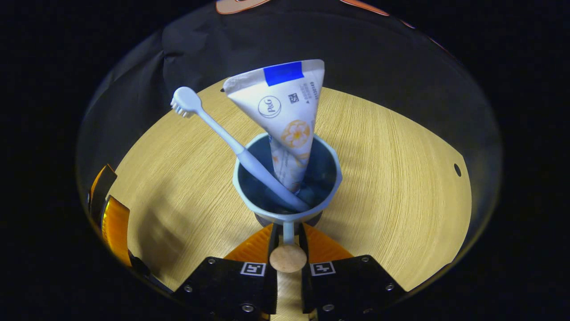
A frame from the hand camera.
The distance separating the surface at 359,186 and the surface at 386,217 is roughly 69 mm.
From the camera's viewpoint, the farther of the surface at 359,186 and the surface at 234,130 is the surface at 234,130.
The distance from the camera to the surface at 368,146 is 230 mm.
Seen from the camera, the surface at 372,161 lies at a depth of 213 mm.
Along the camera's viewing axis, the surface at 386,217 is 163 mm out.
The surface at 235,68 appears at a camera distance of 454 mm.
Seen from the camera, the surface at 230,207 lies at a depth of 184 mm.
